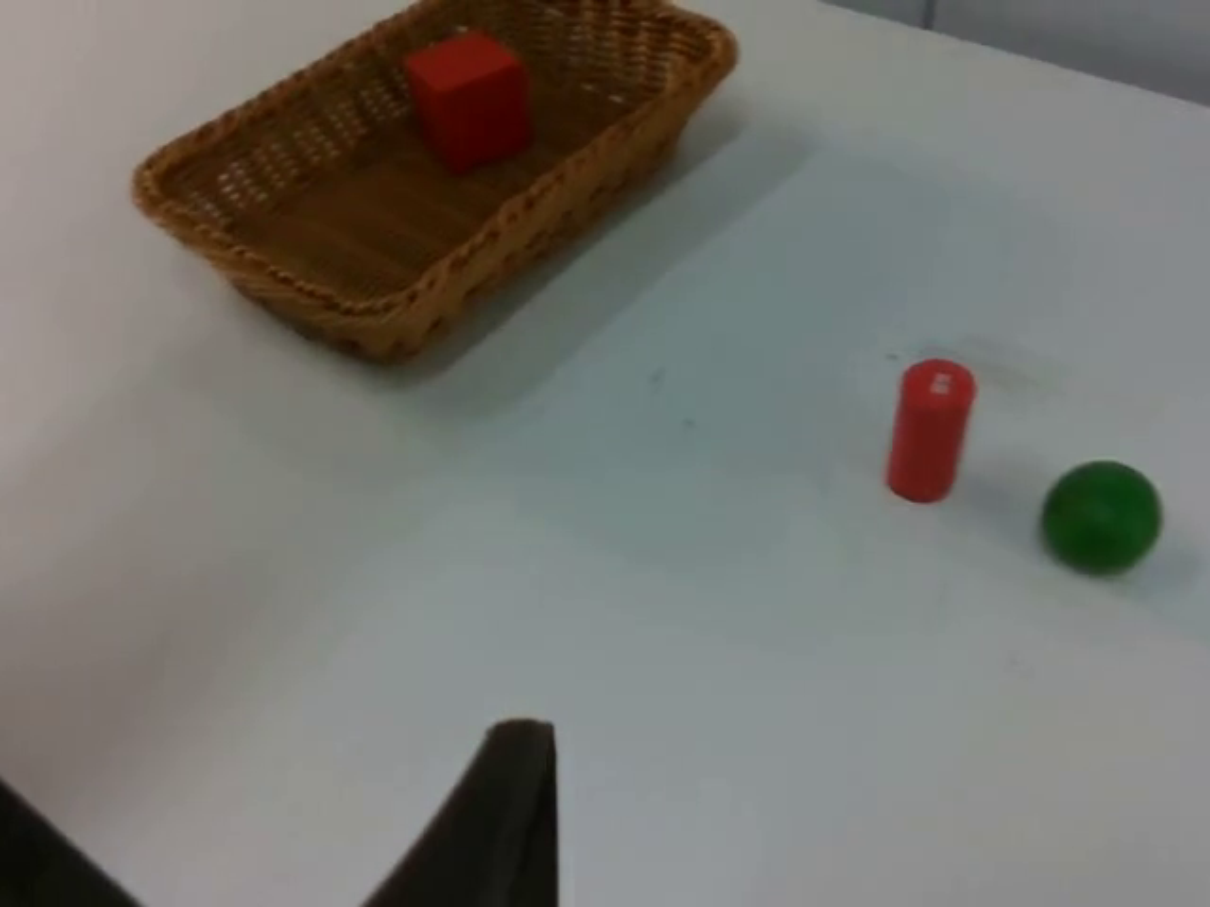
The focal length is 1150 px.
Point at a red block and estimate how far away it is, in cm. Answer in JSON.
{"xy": [467, 84], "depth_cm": 60.7}
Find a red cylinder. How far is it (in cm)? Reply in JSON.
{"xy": [934, 388], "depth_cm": 45.3}
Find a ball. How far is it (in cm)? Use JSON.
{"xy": [1103, 514], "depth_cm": 44.1}
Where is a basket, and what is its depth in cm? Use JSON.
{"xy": [312, 193], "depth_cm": 64.2}
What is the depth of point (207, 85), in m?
0.75
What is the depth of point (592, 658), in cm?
45.1
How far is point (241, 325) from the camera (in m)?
0.59
